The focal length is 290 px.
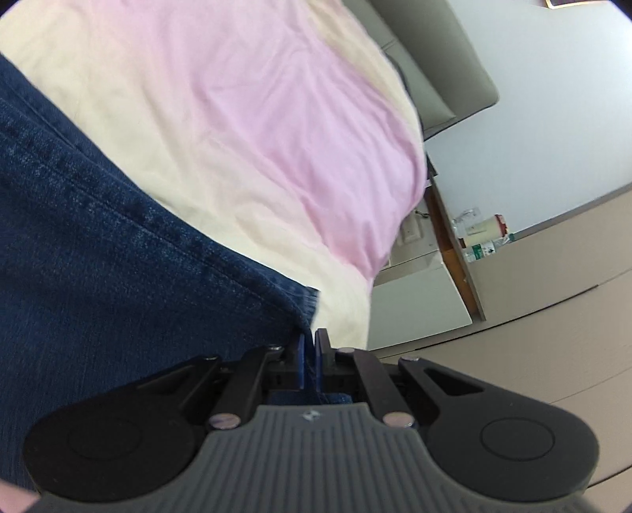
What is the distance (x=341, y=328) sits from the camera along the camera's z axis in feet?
1.151

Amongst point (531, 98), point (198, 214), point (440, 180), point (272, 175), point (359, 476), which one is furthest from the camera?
point (440, 180)

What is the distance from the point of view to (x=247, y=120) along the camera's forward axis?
318mm

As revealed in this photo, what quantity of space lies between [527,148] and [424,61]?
2.041 ft

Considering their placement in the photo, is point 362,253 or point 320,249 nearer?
point 320,249

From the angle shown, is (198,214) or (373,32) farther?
(373,32)

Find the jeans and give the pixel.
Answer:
(99, 257)

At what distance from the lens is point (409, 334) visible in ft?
4.171

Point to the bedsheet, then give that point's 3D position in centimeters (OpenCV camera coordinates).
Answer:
(257, 138), at (-6.9, -15.2, 32.8)

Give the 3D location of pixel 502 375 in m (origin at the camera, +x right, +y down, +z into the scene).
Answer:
(0.808, 0.473, 1.021)

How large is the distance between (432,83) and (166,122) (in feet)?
2.511

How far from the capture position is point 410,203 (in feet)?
1.833

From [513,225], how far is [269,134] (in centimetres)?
139.9

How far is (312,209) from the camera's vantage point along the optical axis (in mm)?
377

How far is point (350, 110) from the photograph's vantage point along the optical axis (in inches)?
17.38

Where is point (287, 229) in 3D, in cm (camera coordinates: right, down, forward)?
(-3.0, -4.1, 33.2)

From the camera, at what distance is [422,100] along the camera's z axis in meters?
0.696

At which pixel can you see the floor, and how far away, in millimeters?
(553,316), 985 millimeters

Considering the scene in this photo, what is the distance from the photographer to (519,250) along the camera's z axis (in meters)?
1.252

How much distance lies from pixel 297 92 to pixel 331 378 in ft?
1.306
